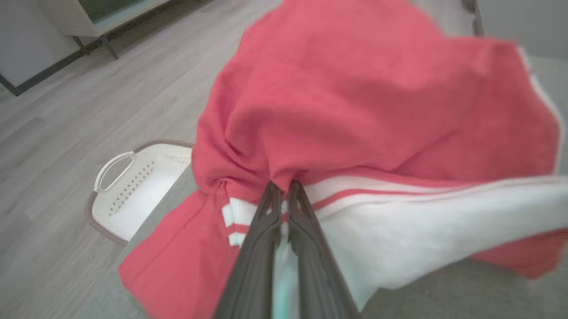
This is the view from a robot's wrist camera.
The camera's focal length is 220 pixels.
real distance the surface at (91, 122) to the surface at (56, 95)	443 millimeters.
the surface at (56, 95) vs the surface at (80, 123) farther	The surface at (56, 95).
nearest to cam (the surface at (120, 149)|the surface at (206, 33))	The surface at (120, 149).
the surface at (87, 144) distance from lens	788 millimeters.
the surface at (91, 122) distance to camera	861 millimeters.
